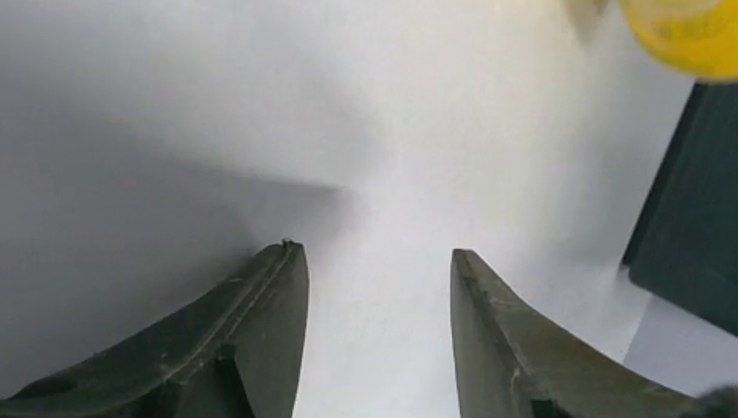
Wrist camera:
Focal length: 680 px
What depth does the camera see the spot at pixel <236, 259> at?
146 mm
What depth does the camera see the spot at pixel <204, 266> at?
140 mm
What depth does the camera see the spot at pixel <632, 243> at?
489 mm
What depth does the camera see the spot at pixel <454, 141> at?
203 mm
